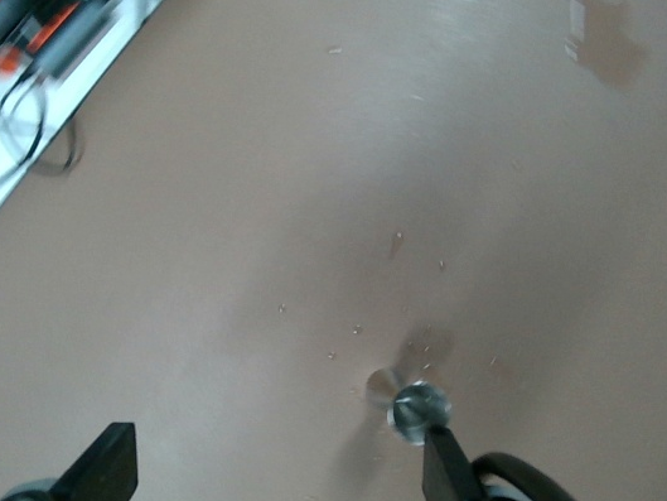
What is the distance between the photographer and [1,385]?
0.450 meters

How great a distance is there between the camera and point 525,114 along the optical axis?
0.556 metres

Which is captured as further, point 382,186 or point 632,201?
point 632,201

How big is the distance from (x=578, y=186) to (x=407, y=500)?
0.383m

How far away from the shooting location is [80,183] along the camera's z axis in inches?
19.07

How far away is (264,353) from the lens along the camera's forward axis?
48.6 centimetres

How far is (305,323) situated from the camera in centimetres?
49.6

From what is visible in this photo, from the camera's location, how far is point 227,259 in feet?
1.619

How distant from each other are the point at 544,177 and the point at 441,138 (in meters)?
0.122

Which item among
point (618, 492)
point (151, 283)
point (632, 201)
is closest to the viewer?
point (151, 283)

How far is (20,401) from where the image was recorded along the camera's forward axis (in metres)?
0.450

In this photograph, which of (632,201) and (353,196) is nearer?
(353,196)

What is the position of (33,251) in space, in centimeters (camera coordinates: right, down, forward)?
(-29.9, 0.1, 47.0)

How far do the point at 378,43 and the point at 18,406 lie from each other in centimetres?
52.5

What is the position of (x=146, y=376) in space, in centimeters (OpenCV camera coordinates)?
(-18.4, 12.4, 46.8)

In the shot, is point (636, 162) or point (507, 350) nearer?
point (507, 350)

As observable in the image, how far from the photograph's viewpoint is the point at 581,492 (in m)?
0.511

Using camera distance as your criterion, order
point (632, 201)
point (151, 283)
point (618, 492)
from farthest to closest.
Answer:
point (632, 201) > point (618, 492) > point (151, 283)

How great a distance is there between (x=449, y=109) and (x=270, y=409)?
371 millimetres

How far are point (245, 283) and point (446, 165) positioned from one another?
249 mm

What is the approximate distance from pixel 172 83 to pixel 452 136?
304 mm

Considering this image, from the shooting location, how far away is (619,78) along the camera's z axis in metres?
0.577

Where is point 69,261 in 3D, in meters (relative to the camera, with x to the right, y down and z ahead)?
(-0.263, 0.011, 0.473)
